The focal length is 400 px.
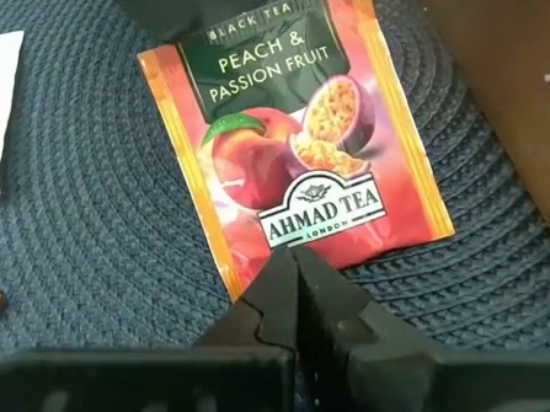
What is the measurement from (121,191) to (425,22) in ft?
0.38

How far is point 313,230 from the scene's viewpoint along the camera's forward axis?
0.346 feet

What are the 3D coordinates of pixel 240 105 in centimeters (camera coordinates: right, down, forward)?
(-0.9, -2.7, 10.7)

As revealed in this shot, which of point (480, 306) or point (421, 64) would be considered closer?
point (480, 306)

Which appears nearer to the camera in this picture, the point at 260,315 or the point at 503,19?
the point at 260,315

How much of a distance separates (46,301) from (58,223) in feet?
0.08

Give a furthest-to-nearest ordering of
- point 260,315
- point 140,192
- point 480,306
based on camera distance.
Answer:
point 140,192
point 480,306
point 260,315

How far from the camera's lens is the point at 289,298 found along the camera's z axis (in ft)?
0.25

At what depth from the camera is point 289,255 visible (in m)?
0.10

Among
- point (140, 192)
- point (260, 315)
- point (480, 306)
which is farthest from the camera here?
point (140, 192)

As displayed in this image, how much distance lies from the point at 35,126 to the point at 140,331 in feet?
0.28

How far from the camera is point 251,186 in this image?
0.350 ft

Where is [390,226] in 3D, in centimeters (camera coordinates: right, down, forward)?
(3.0, 0.5, 10.6)

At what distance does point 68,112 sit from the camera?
0.452 ft

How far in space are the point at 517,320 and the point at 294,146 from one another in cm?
6.9

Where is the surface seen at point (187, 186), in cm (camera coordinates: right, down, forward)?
(-2.6, -0.6, 12.0)

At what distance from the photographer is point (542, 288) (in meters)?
0.10

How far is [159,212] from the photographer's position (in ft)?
0.39

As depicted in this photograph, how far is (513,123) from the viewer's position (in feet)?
0.38

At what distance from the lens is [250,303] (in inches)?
2.87

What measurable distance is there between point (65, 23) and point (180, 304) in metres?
0.13

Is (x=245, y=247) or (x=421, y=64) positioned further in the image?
(x=421, y=64)
